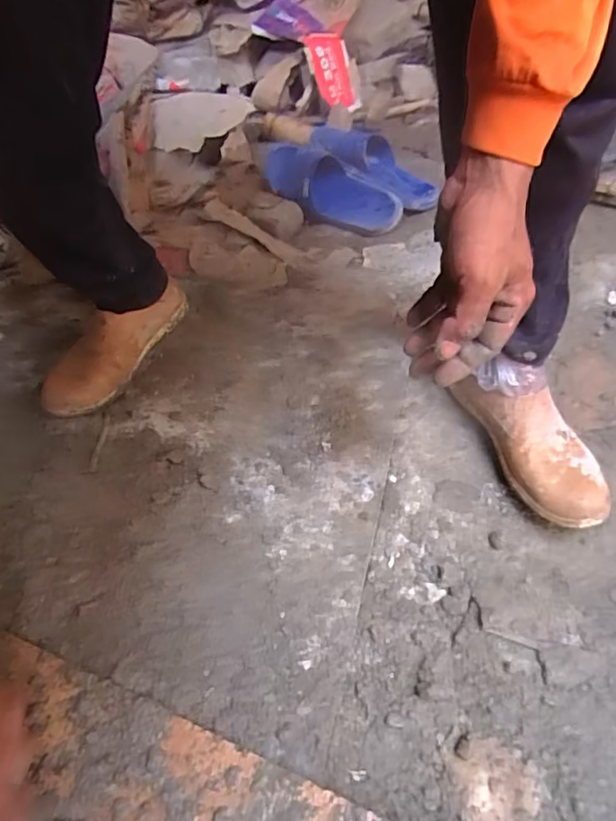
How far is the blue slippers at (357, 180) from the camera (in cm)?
106.1
